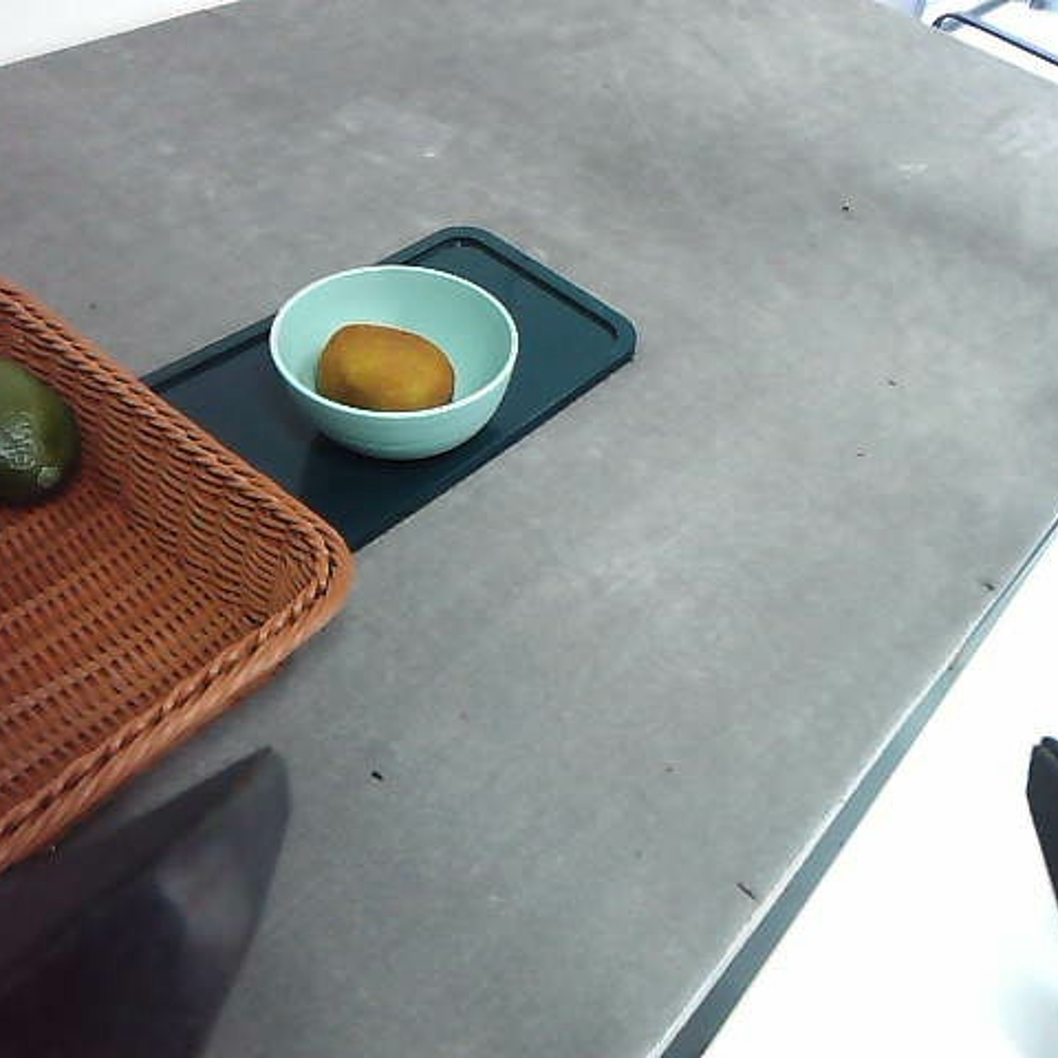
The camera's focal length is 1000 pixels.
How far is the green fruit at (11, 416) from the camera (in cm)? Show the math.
True size ≈ 6.5 cm
Edges: (11, 360), (11, 501)
Size in the image = 501 - 360 = 141 px
Distance from the camera = focal length × true size / size in the image = 1000 × 6.5 / 141 = 46.1 cm
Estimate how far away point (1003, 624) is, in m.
0.52
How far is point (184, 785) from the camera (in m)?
0.40
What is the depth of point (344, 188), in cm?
68.7
